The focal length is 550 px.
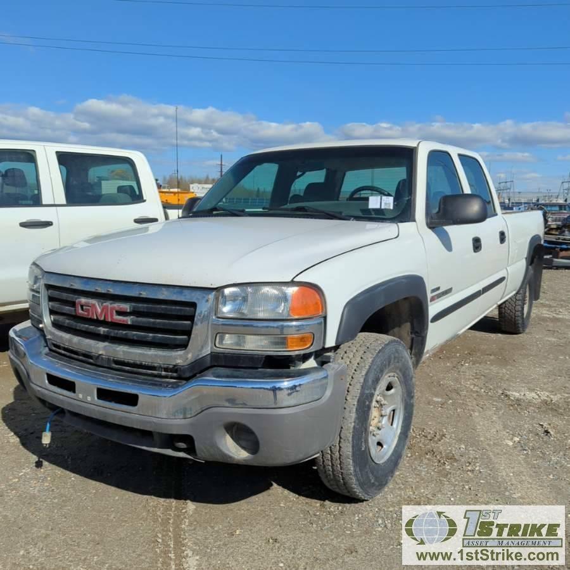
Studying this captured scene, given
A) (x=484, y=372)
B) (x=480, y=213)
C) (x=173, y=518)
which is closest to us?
(x=173, y=518)

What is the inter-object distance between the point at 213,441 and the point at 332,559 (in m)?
0.75

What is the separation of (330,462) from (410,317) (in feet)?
3.78

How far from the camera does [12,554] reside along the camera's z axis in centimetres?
238

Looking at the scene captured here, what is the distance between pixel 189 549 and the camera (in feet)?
7.98

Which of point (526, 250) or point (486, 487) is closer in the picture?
point (486, 487)

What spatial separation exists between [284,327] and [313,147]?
2.14m

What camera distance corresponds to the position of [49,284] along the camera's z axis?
2.75 meters

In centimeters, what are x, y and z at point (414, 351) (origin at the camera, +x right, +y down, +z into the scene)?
(80, 41, 338)

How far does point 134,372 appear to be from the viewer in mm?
2432

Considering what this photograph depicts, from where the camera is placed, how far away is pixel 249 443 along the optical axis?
7.48ft

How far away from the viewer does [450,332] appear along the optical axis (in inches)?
156

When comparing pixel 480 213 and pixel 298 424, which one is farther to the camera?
pixel 480 213

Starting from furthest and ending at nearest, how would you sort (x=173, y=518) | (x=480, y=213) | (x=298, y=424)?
(x=480, y=213) → (x=173, y=518) → (x=298, y=424)

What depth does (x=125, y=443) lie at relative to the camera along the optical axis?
2.49 meters

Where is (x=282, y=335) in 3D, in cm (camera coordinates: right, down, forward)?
(-1, 20, 220)

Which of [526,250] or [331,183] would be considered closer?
[331,183]

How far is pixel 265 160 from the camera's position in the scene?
4.16 meters

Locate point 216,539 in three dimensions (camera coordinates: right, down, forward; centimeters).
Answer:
(-31, 116, 251)

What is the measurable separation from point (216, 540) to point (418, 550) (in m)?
0.92

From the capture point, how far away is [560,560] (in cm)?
240

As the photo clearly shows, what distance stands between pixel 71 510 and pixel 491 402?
9.87 ft

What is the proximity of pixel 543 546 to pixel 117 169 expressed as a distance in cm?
515
